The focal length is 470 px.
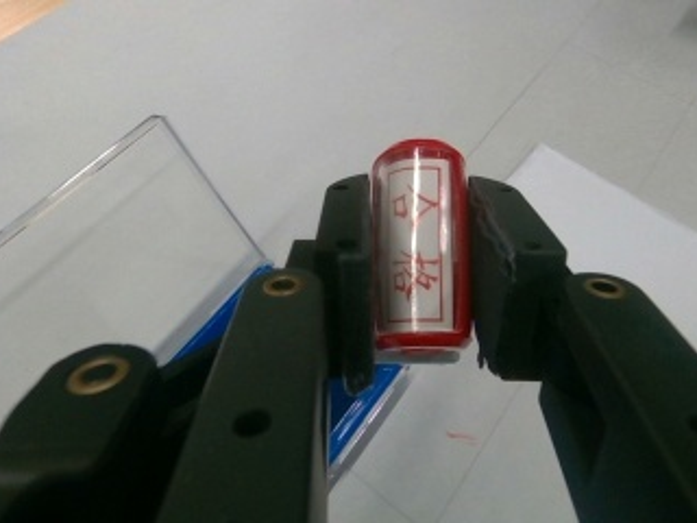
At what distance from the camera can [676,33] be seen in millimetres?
321

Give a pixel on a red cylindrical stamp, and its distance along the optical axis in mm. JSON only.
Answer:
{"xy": [421, 247], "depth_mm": 102}

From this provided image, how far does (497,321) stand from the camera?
0.09 meters

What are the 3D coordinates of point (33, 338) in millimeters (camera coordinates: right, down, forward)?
(-149, 37, 236)

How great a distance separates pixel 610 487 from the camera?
59 mm

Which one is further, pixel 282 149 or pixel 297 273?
pixel 282 149

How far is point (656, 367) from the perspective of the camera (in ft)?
0.19

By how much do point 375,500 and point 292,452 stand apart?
168 millimetres

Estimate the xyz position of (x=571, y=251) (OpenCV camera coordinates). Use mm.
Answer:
(119, -5, 242)

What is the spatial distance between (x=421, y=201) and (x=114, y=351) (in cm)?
6.5

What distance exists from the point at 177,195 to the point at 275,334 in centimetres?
22.5

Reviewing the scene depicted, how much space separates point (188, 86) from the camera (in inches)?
12.21

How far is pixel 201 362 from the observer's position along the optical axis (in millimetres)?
78

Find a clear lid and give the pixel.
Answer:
(88, 251)

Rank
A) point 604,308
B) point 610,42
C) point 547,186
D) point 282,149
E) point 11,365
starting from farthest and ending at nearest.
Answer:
point 610,42 > point 282,149 > point 547,186 > point 11,365 > point 604,308

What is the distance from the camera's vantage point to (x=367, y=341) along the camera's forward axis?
89 millimetres

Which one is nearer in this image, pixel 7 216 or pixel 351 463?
pixel 351 463

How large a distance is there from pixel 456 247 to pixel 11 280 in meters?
0.24

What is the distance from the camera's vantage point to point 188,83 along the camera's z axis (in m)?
0.31
